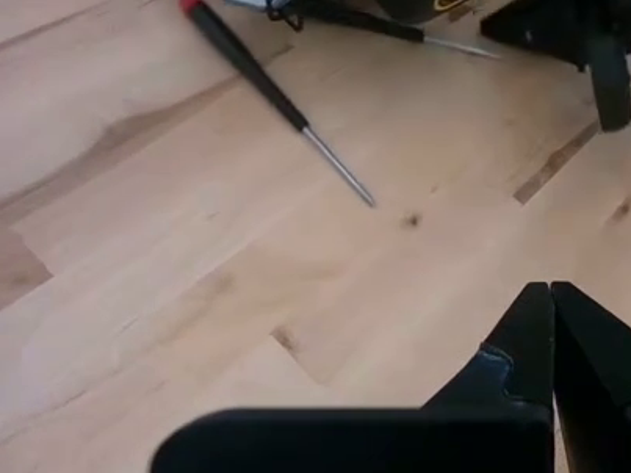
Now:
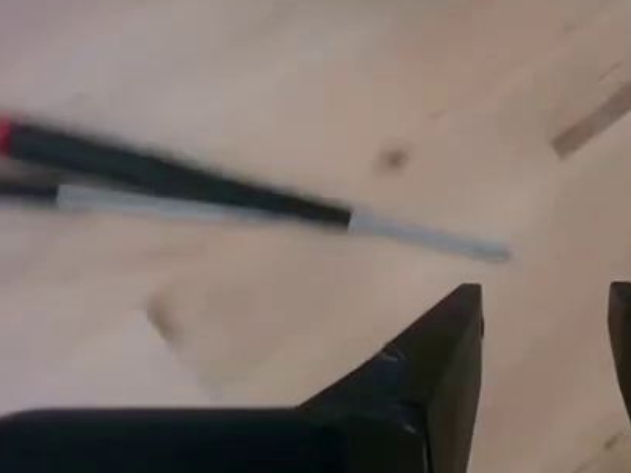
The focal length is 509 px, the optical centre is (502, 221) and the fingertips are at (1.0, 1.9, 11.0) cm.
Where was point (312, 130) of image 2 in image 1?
[358, 211]
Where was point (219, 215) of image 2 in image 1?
[310, 272]
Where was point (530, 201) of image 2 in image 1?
[506, 235]
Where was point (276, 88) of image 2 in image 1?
[331, 189]
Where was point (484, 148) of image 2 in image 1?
[469, 205]
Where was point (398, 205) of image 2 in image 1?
[421, 250]
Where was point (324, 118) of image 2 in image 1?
[364, 202]
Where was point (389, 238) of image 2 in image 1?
[418, 271]
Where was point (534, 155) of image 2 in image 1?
[503, 205]
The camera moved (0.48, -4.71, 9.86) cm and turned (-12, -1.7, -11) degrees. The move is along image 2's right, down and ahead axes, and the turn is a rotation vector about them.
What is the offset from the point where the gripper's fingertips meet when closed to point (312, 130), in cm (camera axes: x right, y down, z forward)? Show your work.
Same point in image 1: (358, 211)
Lens distortion: small
Without the rotation = (358, 211) rotated by (12, 1.7, 11) degrees = (385, 77)
Parallax in x = 385 - 312 = 73 px
Pixels from centre = 385 - 502 = -117 px
Depth = (focal length * move right - pixels from centre * move ahead) / parallax = (509 * 0.48 - (-117) * 9.86) / 73 = (244.32 - (-1153.62)) / 73 = 1397.94 / 73 = 19.1 cm
Right of the camera = (x - centre x) * depth / focal length = (312 - 502) * 19.1 / 509 = -7.1 cm
Down from the camera = (y - centre y) * depth / focal length = (130 - 221) * 19.1 / 509 = -3.4 cm
From the fingertips = (right, down, depth) - fingertips = (-7.1, -3.4, 19.1) - (1.0, 1.9, 11.0) = (-8.1, -5.3, 8.1) cm
Would the fingertips close on that exact spot? no
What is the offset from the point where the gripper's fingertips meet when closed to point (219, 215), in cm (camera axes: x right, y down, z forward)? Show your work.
Same point in image 1: (310, 272)
Lens distortion: small
Without the rotation = (310, 272) rotated by (12, 1.7, 11) degrees = (330, 129)
Parallax in x = 330 - 219 = 111 px
Pixels from centre = 330 - 502 = -172 px
Depth = (focal length * move right - pixels from centre * move ahead) / parallax = (509 * 0.48 - (-172) * 9.86) / 111 = (244.32 - (-1695.92)) / 111 = 1940.24 / 111 = 17.5 cm
Right of the camera = (x - centre x) * depth / focal length = (219 - 502) * 17.5 / 509 = -9.7 cm
Down from the camera = (y - centre y) * depth / focal length = (215 - 221) * 17.5 / 509 = -0.2 cm
From the fingertips = (right, down, depth) - fingertips = (-9.7, -0.2, 17.5) - (1.0, 1.9, 11.0) = (-10.7, -2.1, 6.5) cm
Would the fingertips close on that exact spot? no
